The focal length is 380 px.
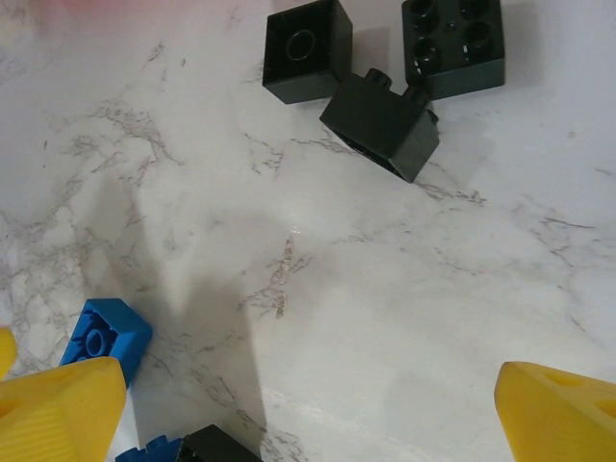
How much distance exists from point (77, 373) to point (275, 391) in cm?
9.6

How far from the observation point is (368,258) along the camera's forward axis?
150 mm

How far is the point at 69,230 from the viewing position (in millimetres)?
245

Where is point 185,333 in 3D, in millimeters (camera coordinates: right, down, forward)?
(-61, 50, 189)

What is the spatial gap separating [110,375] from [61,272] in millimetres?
192

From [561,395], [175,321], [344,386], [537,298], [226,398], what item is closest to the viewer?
[561,395]

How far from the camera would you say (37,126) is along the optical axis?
28.0cm

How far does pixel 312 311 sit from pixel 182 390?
0.269 ft

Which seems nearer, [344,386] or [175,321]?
[344,386]

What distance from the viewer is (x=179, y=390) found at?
0.186 meters

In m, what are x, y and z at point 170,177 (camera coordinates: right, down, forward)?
(-0.075, -0.031, 0.207)

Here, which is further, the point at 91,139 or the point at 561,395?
the point at 91,139

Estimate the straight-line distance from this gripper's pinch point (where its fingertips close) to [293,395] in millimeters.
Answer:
72

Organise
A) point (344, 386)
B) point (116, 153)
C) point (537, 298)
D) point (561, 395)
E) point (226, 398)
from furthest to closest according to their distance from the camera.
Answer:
point (116, 153), point (226, 398), point (344, 386), point (537, 298), point (561, 395)

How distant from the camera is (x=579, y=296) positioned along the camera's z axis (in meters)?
0.117

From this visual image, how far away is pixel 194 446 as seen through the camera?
0.494ft

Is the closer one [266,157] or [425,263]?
[425,263]

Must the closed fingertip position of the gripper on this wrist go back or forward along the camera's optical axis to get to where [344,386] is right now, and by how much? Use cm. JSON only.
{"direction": "forward", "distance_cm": 5.5}

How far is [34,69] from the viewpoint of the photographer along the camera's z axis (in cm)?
29.2

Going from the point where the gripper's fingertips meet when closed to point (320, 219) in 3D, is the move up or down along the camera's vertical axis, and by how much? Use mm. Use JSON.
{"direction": "up", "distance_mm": 42}

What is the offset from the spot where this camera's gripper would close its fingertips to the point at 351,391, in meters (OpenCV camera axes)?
(0.016, 0.025, 0.053)

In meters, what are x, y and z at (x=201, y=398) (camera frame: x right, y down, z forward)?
(-0.050, 0.078, 0.179)

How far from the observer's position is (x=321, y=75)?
14.4cm

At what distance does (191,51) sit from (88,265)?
0.142 m

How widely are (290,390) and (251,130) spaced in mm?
121

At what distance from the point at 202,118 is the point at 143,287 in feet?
0.317

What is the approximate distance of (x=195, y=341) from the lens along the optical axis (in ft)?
0.607
